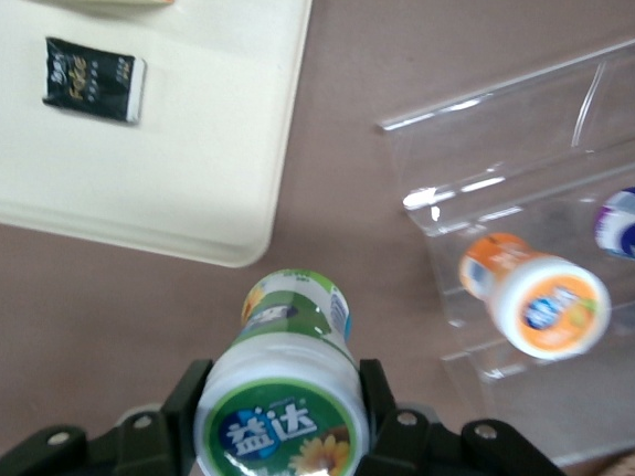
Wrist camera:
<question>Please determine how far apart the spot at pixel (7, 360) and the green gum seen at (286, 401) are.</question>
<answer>43.2 cm</answer>
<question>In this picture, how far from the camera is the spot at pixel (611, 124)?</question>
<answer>36.7 cm</answer>
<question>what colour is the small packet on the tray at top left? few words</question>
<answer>mostly black</answer>
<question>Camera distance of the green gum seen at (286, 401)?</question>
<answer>12.5 cm</answer>
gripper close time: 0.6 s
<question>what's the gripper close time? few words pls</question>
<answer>0.6 s</answer>
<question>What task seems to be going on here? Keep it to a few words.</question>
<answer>picking and placing gum bottles</answer>
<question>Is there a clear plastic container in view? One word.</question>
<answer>Yes</answer>
